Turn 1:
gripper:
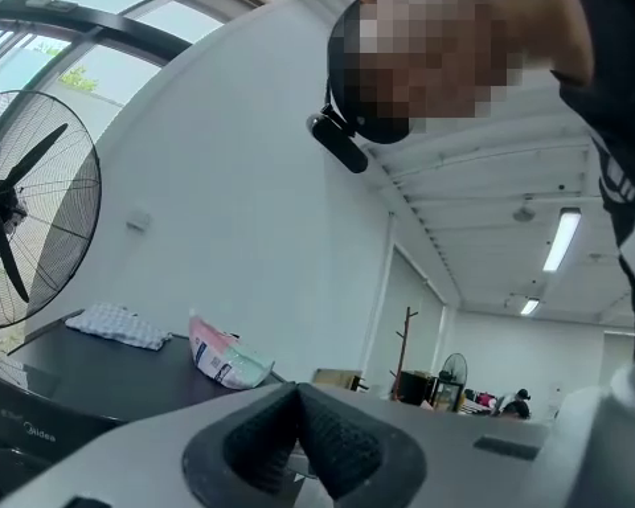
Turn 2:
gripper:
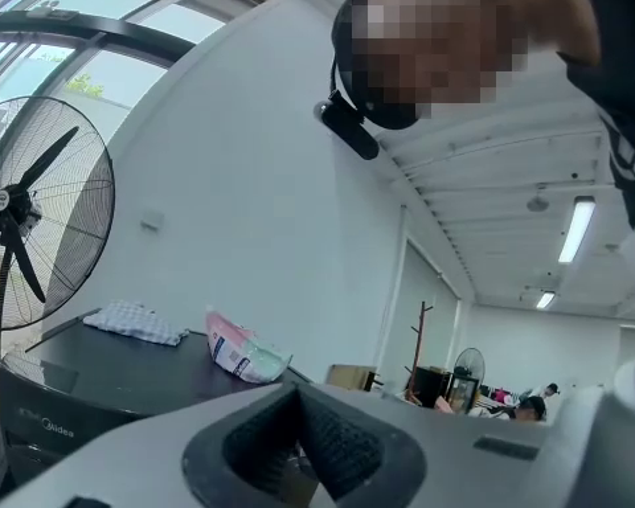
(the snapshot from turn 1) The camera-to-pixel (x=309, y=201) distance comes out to 151.1 centimetres.
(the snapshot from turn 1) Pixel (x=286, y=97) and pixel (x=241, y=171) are 84.5 centimetres apart.
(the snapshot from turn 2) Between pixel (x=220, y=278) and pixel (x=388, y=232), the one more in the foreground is pixel (x=220, y=278).
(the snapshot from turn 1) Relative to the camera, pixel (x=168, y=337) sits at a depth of 50.7 centimetres.
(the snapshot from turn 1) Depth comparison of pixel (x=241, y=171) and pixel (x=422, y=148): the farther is pixel (x=422, y=148).
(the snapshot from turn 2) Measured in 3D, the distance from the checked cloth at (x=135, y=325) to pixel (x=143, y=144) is 95.5 centimetres.
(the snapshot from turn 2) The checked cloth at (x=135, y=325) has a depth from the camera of 39.6 centimetres.
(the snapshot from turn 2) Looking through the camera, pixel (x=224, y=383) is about 32.1 centimetres away.
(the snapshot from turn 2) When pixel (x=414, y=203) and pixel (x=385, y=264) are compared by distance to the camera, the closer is pixel (x=385, y=264).
